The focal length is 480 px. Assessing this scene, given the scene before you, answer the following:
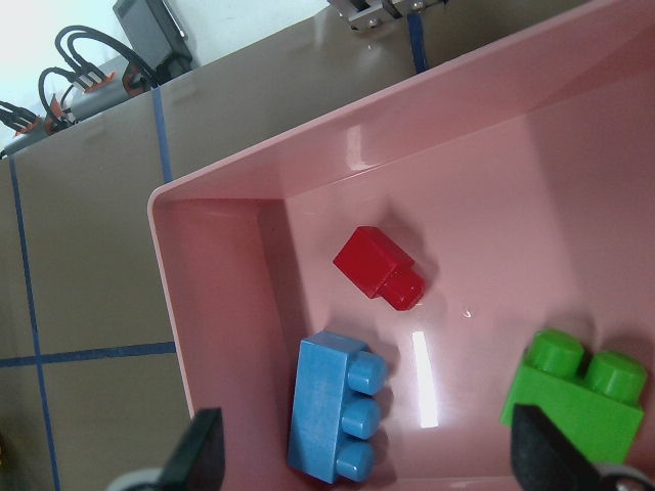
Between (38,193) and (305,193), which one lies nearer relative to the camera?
(305,193)

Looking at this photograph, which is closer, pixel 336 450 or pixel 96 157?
pixel 336 450

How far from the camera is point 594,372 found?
258 millimetres

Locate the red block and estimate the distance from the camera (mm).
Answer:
[378, 264], 304 mm

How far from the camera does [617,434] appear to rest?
0.248 meters

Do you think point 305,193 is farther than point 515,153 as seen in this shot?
Yes

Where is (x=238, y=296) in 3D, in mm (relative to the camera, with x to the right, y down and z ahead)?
(-67, 37, 353)

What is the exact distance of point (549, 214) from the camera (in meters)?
0.286

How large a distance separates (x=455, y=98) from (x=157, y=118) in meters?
0.300

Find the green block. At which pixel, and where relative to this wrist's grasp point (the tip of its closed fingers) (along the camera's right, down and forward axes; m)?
(574, 394), offset (0.120, 0.023, 0.096)

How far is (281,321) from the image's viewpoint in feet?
1.245

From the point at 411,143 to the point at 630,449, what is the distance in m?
0.220

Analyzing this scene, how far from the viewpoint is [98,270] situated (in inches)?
19.10

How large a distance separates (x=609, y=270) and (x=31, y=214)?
1.852 ft

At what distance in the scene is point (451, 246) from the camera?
0.314 metres

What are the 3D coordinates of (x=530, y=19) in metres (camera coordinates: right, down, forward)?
(0.122, -0.137, 0.288)

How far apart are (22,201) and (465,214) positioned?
1.638 feet

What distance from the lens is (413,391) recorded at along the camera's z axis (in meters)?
0.332

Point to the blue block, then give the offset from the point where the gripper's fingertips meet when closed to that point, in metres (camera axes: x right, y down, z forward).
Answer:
(336, 404), offset (-0.007, 0.051, 0.165)

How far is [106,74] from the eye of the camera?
532 millimetres
